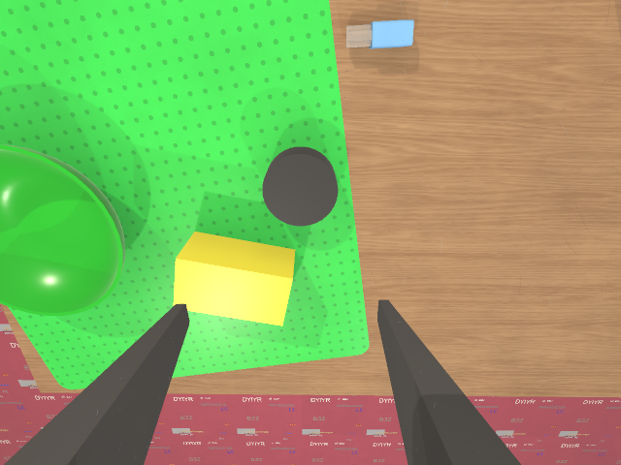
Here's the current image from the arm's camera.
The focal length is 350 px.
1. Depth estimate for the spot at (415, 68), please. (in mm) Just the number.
232
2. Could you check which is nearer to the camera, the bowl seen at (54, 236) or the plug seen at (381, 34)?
plug
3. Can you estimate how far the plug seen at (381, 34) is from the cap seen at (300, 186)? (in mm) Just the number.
106
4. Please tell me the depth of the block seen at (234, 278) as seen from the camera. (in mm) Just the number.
250
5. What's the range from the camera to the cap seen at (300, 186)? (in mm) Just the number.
241
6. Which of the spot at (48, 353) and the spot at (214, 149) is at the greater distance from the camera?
spot at (48, 353)
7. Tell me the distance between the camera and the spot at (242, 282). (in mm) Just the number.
251
